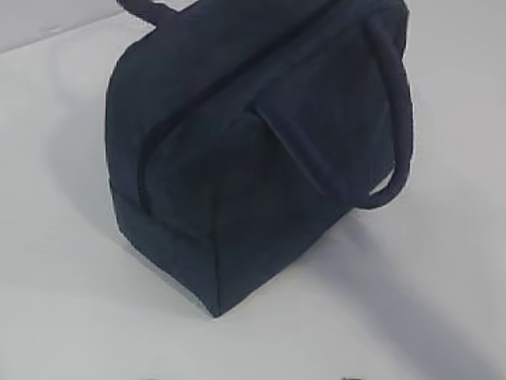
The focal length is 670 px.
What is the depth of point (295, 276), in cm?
53.0
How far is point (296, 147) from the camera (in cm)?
39.7
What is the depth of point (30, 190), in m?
0.576
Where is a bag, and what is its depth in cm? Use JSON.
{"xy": [257, 124], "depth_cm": 38.9}
